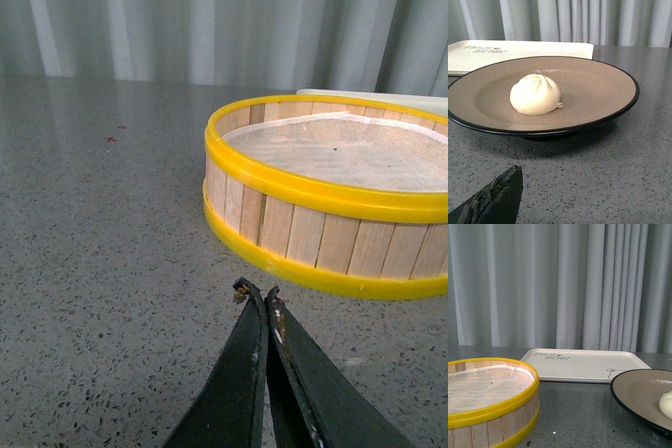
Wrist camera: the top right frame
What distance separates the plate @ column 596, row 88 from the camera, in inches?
Depth: 12.1 in.

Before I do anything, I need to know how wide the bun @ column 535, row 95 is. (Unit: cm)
My estimate is 5.5 cm.

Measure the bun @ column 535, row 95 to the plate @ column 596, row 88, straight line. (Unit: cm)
Straight line: 10.0 cm.

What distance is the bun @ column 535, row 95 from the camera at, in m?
0.235 m from the camera.

